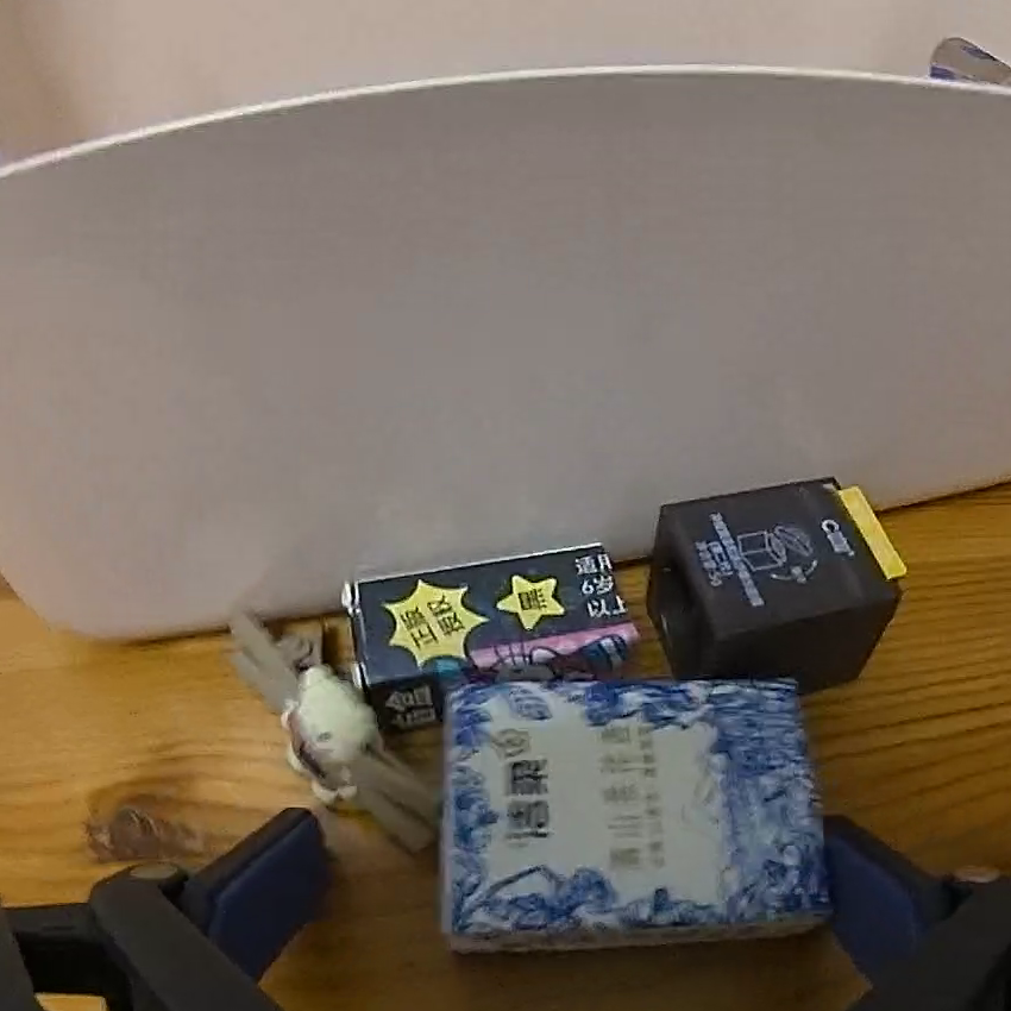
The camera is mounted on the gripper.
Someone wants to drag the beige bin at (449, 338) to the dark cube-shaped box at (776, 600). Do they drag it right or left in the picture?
right
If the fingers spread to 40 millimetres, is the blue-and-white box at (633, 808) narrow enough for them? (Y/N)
N
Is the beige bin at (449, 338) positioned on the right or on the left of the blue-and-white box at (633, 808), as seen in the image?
left
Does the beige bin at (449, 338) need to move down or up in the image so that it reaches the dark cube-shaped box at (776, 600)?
down
